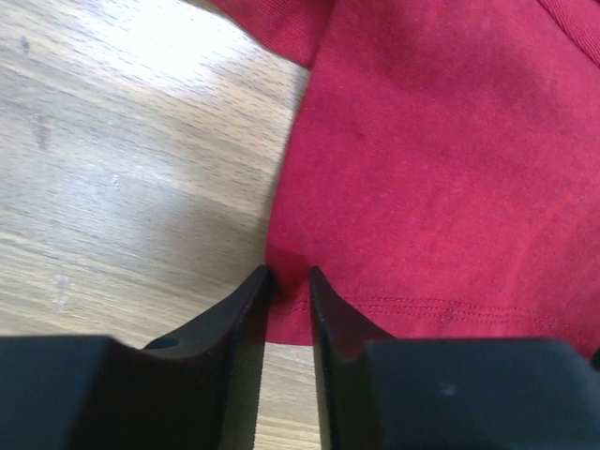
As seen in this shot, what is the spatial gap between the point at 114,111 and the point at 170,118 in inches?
0.70

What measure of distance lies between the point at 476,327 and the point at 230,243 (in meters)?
0.132

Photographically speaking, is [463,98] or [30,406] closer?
[30,406]

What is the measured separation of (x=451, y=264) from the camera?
17.2 centimetres

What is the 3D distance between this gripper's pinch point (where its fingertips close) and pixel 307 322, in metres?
0.031

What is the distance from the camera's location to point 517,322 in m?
0.189

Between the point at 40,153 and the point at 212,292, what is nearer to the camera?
the point at 40,153

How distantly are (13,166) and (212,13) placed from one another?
0.276 ft

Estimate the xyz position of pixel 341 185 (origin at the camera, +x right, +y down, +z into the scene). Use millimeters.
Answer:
(16, -18, 147)

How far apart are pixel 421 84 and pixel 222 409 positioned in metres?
0.128

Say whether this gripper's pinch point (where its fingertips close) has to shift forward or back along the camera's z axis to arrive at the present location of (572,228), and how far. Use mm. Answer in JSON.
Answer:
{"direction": "forward", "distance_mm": 29}

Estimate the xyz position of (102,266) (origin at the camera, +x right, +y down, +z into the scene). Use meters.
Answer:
(-0.077, 0.014, 0.140)

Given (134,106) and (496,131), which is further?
(496,131)

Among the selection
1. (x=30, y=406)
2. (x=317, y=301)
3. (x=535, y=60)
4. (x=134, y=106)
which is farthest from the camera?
(x=535, y=60)

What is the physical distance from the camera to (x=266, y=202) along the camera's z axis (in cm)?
14.5

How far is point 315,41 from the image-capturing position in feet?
0.415

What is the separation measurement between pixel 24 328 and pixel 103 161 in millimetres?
75

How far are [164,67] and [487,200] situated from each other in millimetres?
141

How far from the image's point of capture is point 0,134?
0.389 feet

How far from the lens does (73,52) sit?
0.115 metres

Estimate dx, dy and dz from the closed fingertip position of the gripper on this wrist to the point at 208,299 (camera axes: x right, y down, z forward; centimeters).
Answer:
(-3.4, 1.3, 0.4)

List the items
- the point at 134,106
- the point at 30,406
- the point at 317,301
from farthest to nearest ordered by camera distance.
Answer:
the point at 134,106, the point at 317,301, the point at 30,406

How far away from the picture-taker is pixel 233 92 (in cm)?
12.8

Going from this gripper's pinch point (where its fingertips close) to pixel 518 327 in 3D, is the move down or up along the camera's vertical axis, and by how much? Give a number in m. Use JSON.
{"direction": "down", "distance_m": 0.035}

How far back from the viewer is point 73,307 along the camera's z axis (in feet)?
0.470

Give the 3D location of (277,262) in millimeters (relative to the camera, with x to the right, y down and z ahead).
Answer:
(-10, 13, 153)

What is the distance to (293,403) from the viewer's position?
0.608 feet
